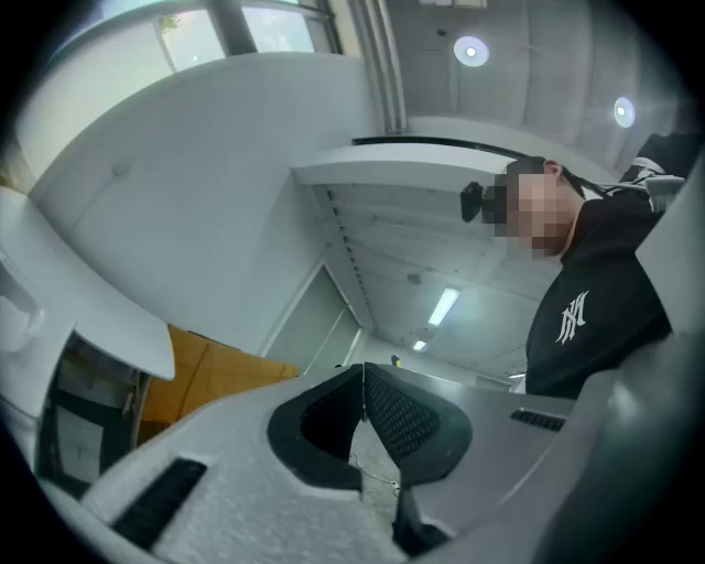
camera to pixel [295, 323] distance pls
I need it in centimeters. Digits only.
255.0
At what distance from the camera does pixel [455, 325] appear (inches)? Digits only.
126.2
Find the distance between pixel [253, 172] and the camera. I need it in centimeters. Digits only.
114.4
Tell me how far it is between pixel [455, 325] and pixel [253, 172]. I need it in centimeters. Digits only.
411.3
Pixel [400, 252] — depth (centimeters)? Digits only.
222.6
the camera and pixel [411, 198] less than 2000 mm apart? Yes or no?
Yes
